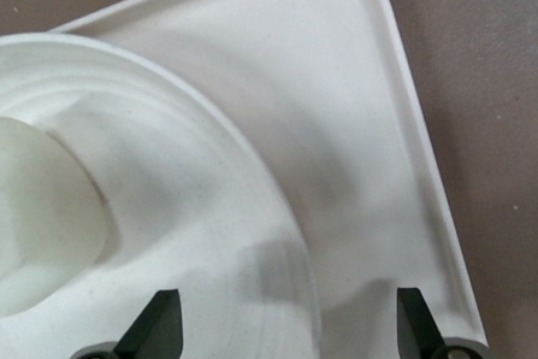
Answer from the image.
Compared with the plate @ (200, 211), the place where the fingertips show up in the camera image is lower.
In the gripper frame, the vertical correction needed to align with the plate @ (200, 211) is 1.1 inches up.
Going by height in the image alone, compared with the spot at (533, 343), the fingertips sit higher.
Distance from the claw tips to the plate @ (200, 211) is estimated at 1.9 inches.
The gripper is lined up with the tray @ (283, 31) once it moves 0.1 inches to the left and 3.8 inches up.
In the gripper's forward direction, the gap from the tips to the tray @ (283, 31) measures 0.5 inches.
